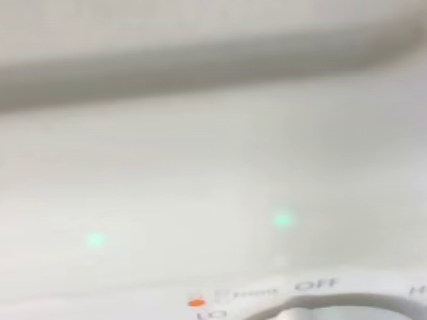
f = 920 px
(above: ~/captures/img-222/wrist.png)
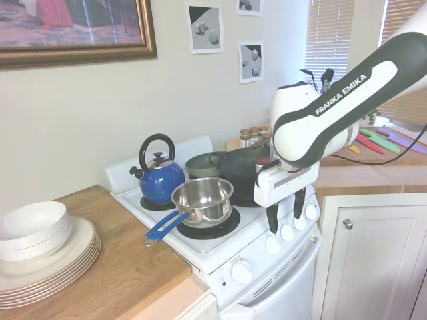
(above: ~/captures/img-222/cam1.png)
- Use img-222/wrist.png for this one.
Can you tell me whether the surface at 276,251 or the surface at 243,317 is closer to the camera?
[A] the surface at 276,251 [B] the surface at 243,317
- A
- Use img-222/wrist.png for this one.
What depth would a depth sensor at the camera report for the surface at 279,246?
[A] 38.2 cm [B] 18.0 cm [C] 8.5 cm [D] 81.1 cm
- B
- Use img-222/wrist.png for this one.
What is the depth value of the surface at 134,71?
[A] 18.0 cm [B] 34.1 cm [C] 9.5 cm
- A
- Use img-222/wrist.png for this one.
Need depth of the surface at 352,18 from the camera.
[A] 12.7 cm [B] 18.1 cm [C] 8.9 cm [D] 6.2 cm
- B
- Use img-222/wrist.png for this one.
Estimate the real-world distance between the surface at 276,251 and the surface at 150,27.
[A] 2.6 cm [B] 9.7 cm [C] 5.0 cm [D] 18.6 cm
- C
